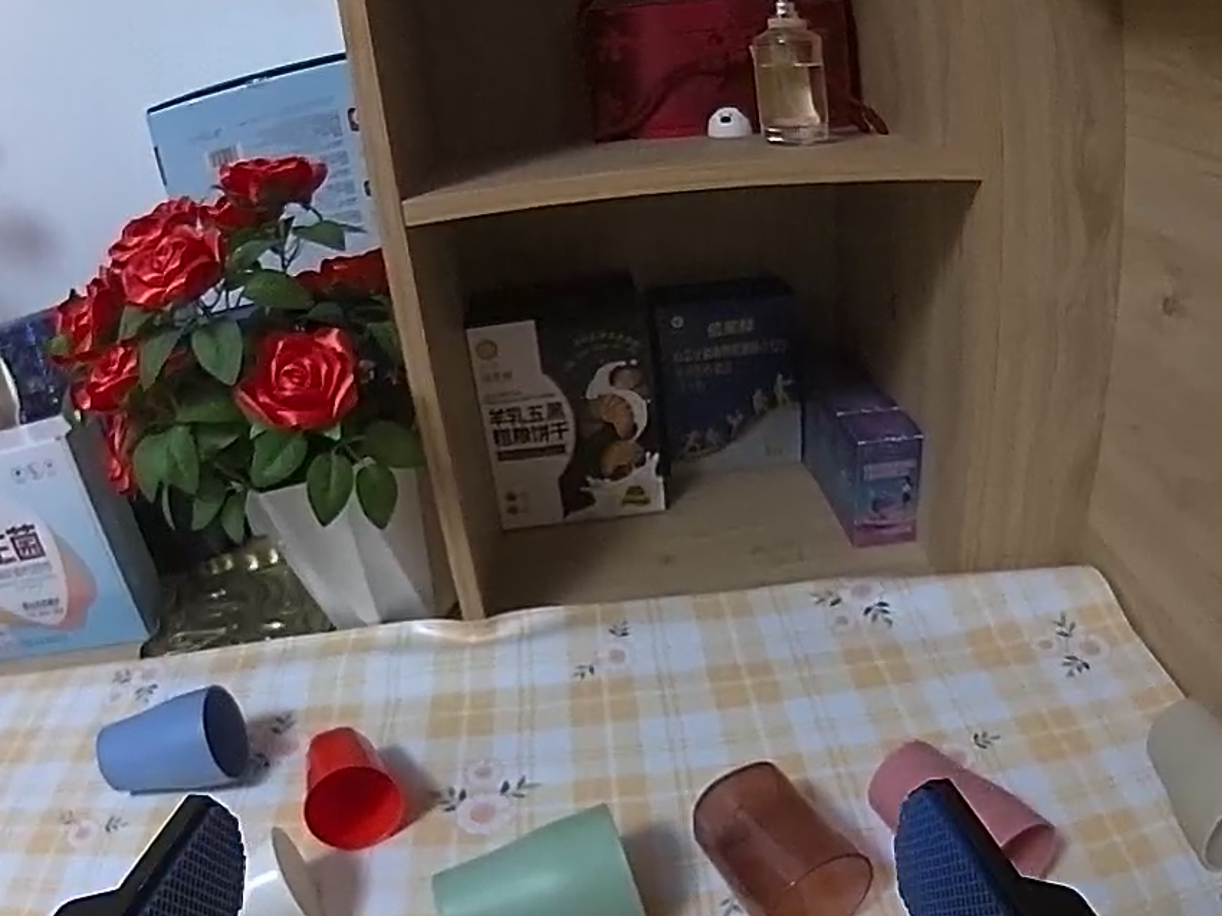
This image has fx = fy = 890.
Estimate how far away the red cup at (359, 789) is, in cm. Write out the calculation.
Actual size ≈ 6.3 cm
Edge pixels: (306, 789), (403, 789)
Size in pixels = 403 − 306 = 97 px
Distance = focal length × actual size ÷ size in pixels = 890 × 6.3 ÷ 97 = 57.8 cm
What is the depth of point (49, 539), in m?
0.777
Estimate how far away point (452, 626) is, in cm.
73.0
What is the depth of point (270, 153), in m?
0.781
